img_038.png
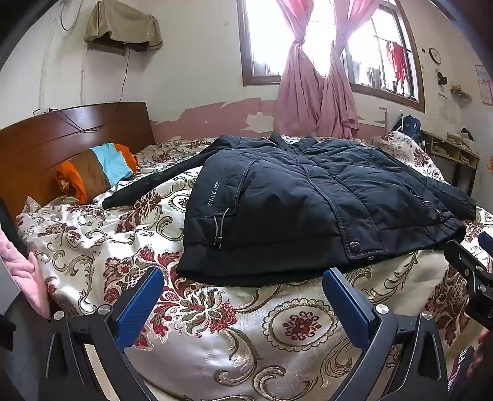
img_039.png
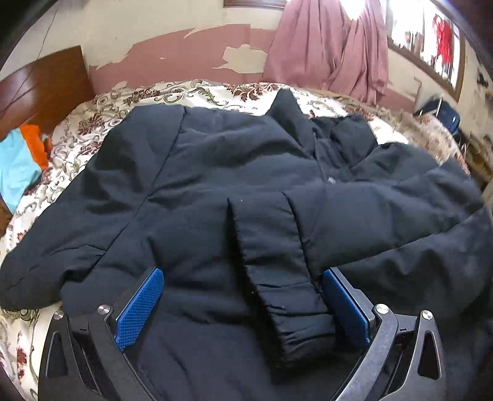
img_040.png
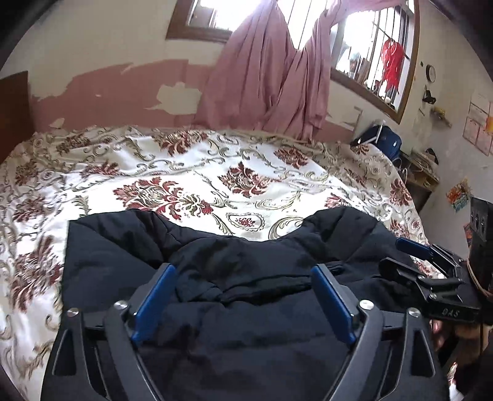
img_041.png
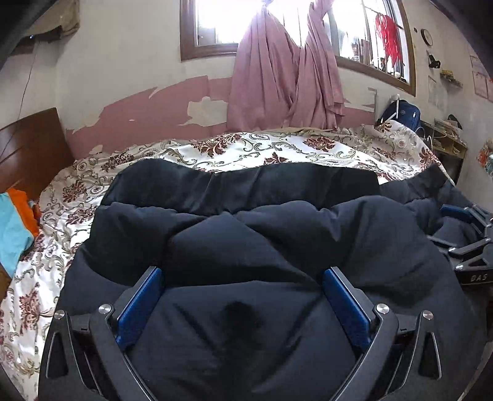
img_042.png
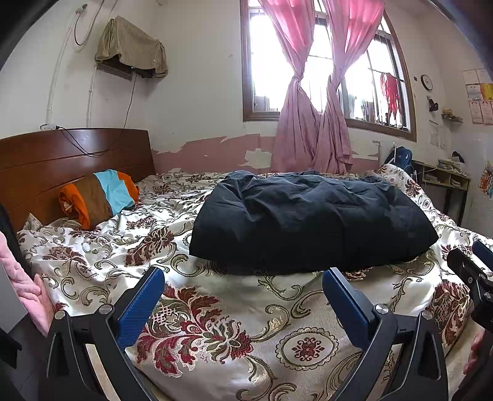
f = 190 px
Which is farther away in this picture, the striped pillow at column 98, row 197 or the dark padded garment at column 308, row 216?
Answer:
The striped pillow.
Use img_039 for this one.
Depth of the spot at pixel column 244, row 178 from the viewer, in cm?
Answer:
15.9 cm.
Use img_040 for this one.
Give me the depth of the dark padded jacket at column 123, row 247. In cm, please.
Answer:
18.0 cm.
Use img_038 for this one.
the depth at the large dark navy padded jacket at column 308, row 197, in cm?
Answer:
25.3 cm.
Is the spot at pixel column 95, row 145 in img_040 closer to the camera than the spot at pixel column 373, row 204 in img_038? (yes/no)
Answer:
No.
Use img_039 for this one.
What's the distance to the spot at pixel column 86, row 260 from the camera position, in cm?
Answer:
9.9 cm.
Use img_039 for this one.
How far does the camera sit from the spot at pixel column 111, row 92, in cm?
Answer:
64.8 cm.
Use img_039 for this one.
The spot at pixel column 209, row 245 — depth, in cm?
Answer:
11.3 cm.
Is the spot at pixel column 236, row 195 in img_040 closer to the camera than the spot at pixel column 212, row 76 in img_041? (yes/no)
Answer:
Yes.
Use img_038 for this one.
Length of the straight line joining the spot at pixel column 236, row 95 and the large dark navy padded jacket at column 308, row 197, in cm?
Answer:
140.4 cm.
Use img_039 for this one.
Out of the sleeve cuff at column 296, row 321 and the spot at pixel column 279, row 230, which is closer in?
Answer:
The sleeve cuff at column 296, row 321.
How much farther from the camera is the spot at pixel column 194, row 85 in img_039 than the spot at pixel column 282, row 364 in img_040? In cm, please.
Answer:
49.7 cm.
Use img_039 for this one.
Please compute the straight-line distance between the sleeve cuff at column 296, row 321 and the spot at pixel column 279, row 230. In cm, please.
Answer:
5.3 cm.
